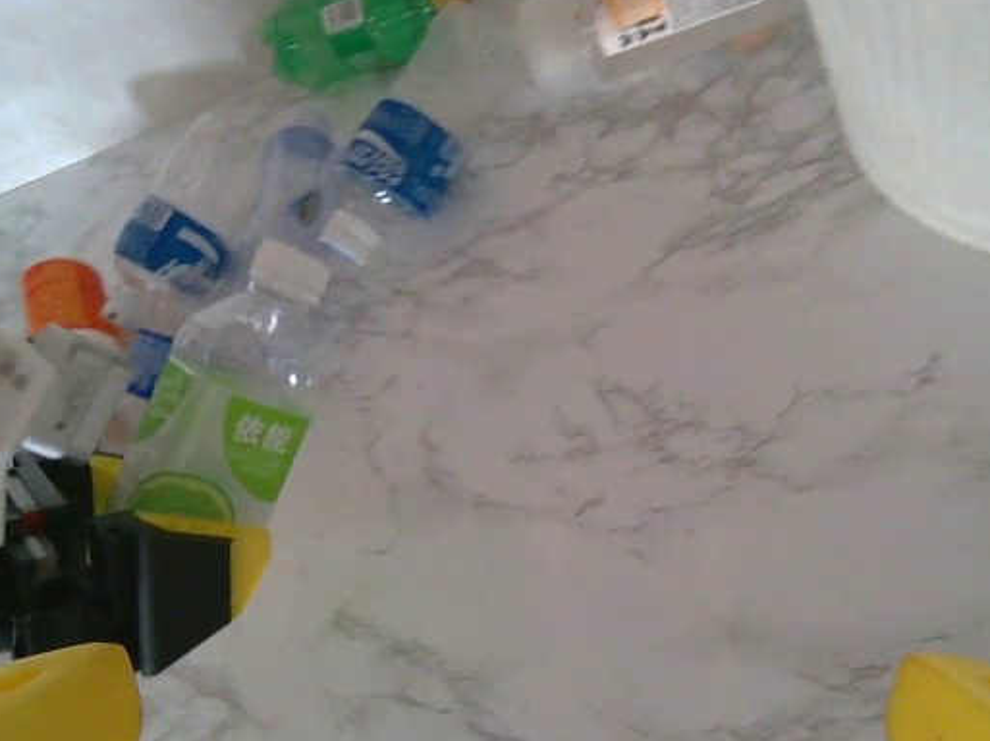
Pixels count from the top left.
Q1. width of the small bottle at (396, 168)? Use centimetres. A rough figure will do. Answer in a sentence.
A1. The real width of the small bottle at (396, 168) is roughly 6 centimetres.

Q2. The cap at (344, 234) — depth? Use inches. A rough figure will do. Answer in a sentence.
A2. The estimated depth of the cap at (344, 234) from the camera is 17 inches.

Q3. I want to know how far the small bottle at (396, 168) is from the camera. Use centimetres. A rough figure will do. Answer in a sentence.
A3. The small bottle at (396, 168) appears at a camera distance of 41 centimetres.

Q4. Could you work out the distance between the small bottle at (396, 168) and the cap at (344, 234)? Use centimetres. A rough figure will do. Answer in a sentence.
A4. The segment joining the small bottle at (396, 168) and the cap at (344, 234) has a length of 5 centimetres.

